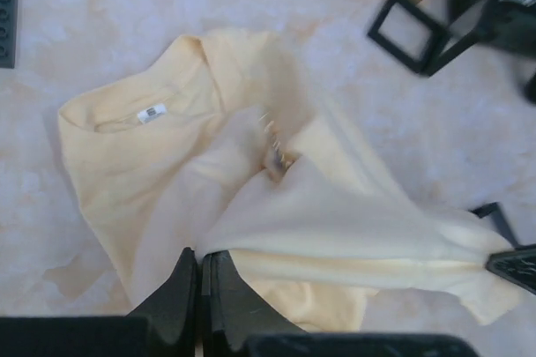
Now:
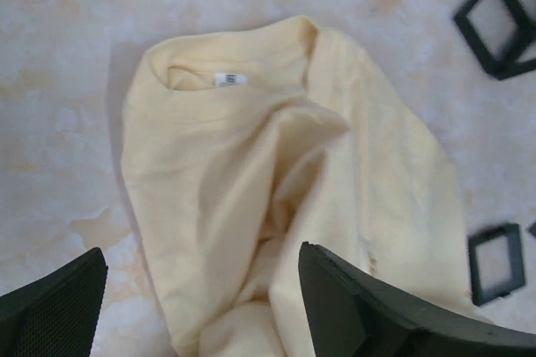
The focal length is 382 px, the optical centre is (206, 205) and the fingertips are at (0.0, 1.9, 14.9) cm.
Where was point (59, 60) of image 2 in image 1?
[18, 134]
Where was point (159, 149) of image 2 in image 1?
[105, 188]
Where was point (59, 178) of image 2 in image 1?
[29, 233]
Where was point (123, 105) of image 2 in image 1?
[63, 159]
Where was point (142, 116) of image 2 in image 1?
[81, 165]
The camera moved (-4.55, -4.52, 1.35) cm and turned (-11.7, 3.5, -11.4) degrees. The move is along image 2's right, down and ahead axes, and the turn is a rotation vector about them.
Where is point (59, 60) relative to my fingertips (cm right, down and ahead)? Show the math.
Same point in image 1: (18, 134)
Lens distortion: small
Without the rotation = (18, 134) rotated by (11.7, -3.5, 11.4) degrees = (1, 2)
Parallax in x = 1 - 59 = -58 px
Pixels from centre = 1 - 206 = -205 px
Depth = (focal length * move right - pixels from centre * move ahead) / parallax = (382 * (-4.55) - (-205) * 1.35) / (-58) = (-1738.1 - (-276.75)) / (-58) = -1461.35 / (-58) = 25.2 cm
Right of the camera: about -9.8 cm
Down from the camera: about -9.7 cm
From the fingertips = (right, down, depth) - fingertips = (-9.8, -9.7, 25.2) - (0.0, 1.9, 14.9) = (-9.8, -11.6, 10.3) cm
Between the fingers? no
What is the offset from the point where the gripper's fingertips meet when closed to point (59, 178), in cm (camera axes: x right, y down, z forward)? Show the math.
Same point in image 1: (29, 233)
Lens distortion: small
Without the rotation = (29, 233) rotated by (11.7, -3.5, 11.4) degrees = (3, 115)
Parallax in y = 115 - 178 = -63 px
Pixels from centre = 115 - 205 = -90 px
Depth = (focal length * move down - pixels from centre * move ahead) / parallax = (382 * (-4.52) - (-90) * 1.35) / (-63) = (-1726.64 - (-121.5)) / (-63) = -1605.14 / (-63) = 25.5 cm
Right of the camera = (x - centre x) * depth / focal length = (59 - 206) * 25.5 / 382 = -9.8 cm
Down from the camera = (y - centre y) * depth / focal length = (178 - 205) * 25.5 / 382 = -1.8 cm
From the fingertips = (right, down, depth) - fingertips = (-9.8, -1.8, 25.5) - (0.0, 1.9, 14.9) = (-9.8, -3.7, 10.6) cm
Between the fingers? no
